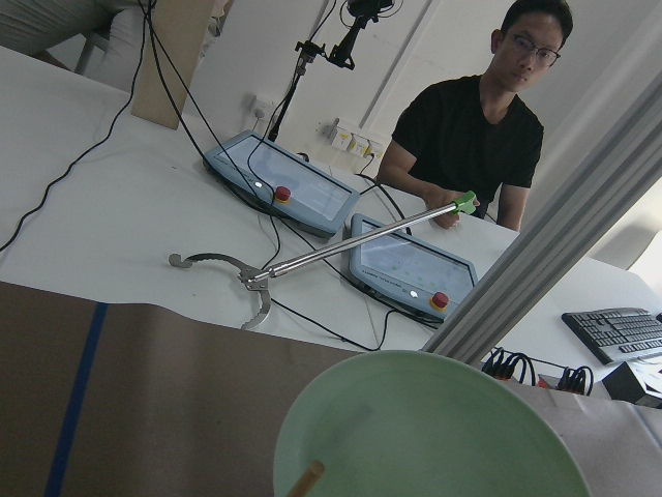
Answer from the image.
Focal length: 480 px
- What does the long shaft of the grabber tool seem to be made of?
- Shiny metal
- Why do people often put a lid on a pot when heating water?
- A lid keeps heat in, so the water boils sooner.
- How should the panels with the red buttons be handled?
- Lift gently, avoiding the buttons and cables.
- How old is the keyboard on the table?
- The photo can't show how old the keyboard is.
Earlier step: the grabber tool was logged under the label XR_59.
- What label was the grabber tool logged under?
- The grabber tool was logged under the label XR_59.
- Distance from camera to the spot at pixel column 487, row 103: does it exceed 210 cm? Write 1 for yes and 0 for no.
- 0
